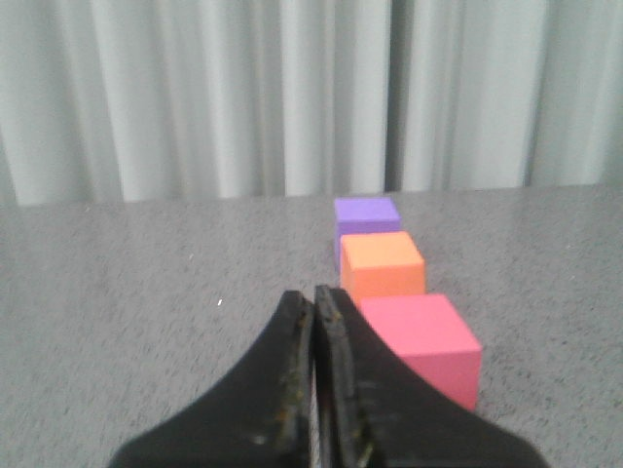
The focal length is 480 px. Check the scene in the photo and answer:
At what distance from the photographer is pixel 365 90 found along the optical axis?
2.134 ft

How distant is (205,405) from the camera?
68 millimetres

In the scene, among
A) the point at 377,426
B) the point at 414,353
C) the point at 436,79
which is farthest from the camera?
the point at 436,79

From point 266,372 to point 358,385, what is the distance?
16 mm

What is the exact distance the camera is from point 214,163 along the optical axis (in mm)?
687

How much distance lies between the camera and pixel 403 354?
0.272m

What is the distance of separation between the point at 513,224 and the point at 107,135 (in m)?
0.547

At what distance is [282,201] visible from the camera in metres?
0.663

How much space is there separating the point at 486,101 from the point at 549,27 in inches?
4.81

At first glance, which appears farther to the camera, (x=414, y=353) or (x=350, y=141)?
(x=350, y=141)

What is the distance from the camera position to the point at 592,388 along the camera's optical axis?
1.080 ft

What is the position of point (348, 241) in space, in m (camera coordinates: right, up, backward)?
(0.030, -0.025, -0.406)

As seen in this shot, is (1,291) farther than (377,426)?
Yes

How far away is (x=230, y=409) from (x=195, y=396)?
0.936ft

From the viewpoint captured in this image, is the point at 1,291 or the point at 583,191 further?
the point at 583,191

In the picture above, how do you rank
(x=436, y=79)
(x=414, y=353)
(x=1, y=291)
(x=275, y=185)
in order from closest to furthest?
(x=414, y=353) → (x=1, y=291) → (x=436, y=79) → (x=275, y=185)

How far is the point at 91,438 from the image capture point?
29.6 cm

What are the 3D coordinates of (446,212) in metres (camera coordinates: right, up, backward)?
(0.175, 0.000, -0.624)

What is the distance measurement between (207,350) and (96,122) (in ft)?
1.404

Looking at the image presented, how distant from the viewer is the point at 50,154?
2.156ft

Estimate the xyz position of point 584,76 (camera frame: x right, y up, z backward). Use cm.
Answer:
(38.4, 19.1, -67.9)

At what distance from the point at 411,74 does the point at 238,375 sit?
0.631 metres

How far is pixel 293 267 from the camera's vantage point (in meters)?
0.488
